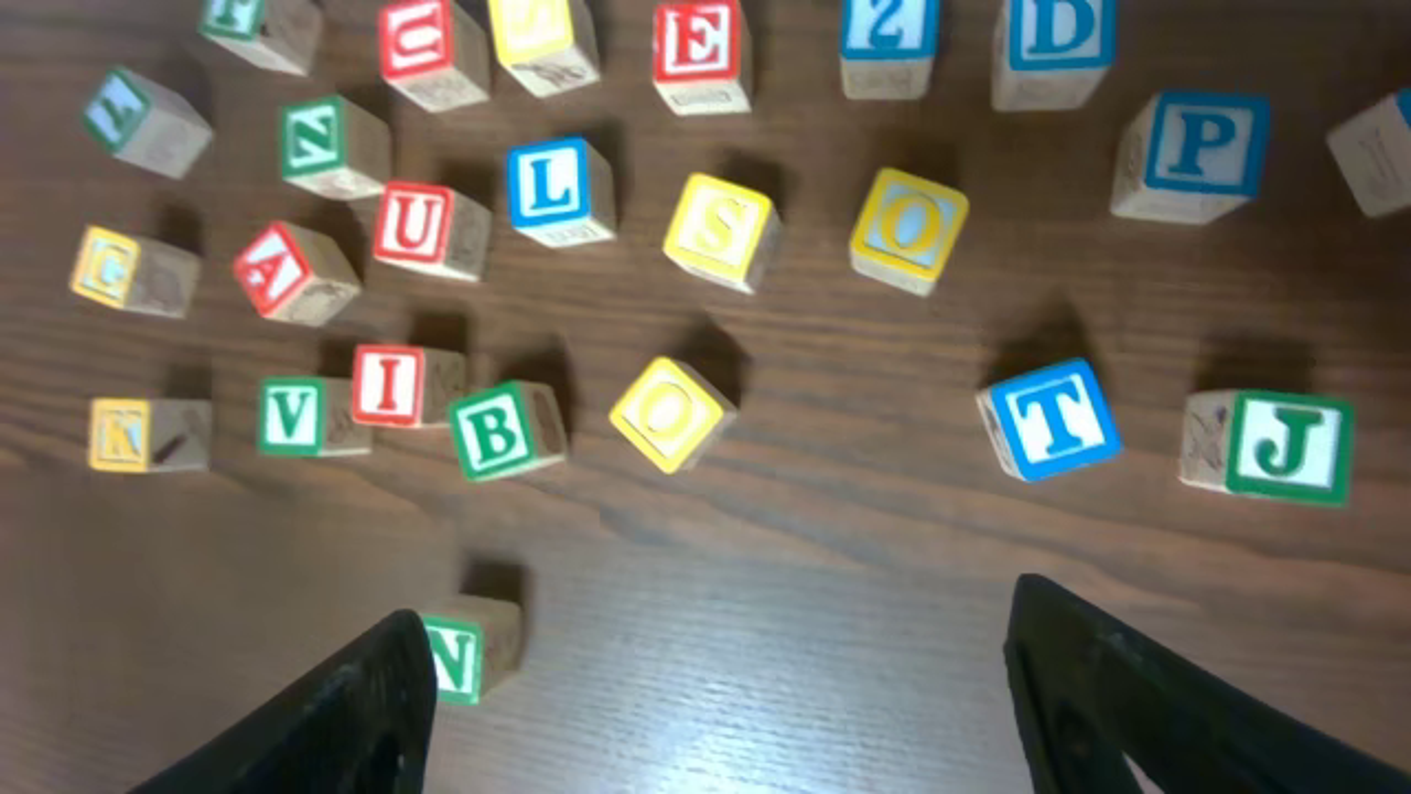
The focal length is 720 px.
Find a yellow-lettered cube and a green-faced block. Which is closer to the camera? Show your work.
Yellow-lettered cube: at (913, 210), depth ≈ 22.7 cm
Green-faced block: at (508, 422), depth ≈ 25.7 cm
Depths: 22.7 < 25.7
Closer: yellow-lettered cube
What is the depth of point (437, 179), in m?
0.30
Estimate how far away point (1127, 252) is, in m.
0.24
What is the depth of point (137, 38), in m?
0.34
